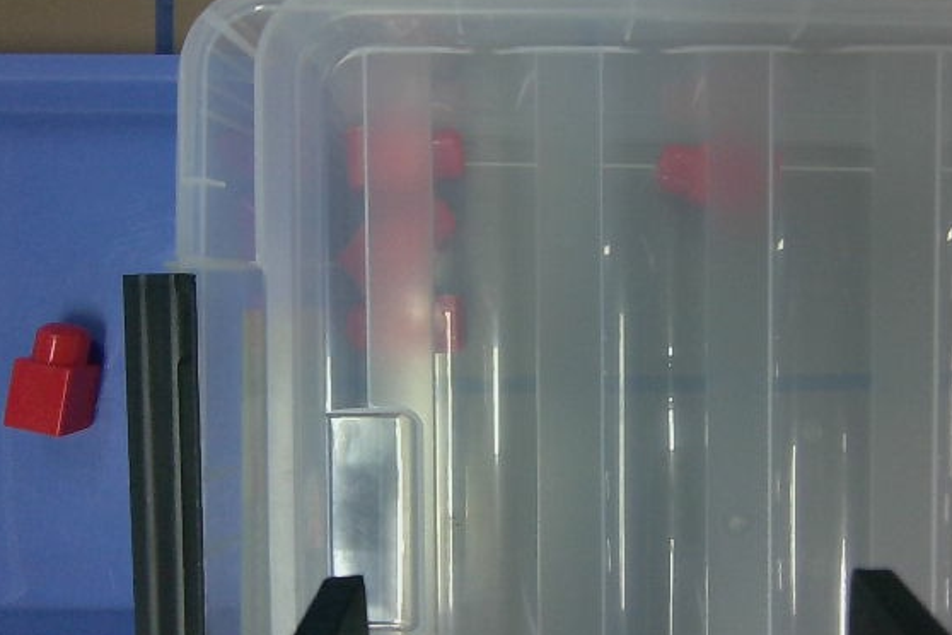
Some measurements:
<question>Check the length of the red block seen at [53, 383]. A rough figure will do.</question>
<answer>about 6 centimetres</answer>
